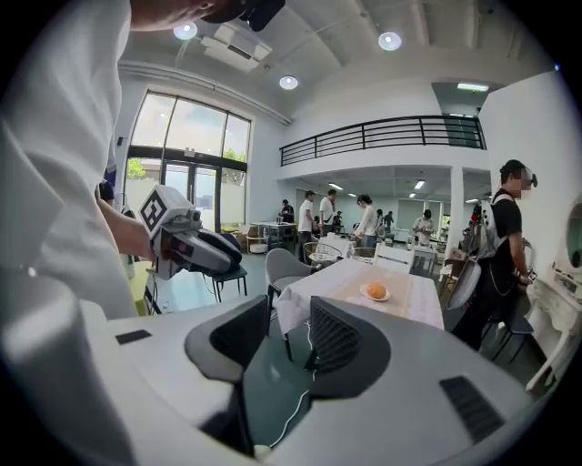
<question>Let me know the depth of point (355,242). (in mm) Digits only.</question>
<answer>2212</answer>
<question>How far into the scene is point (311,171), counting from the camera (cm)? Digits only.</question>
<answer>415.7</answer>
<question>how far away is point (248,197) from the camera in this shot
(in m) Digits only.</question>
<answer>4.510</answer>
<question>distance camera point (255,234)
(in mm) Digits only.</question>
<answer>4088</answer>
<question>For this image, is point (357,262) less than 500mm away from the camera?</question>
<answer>No.</answer>
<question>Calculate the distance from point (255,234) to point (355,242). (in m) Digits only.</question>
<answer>2.879</answer>
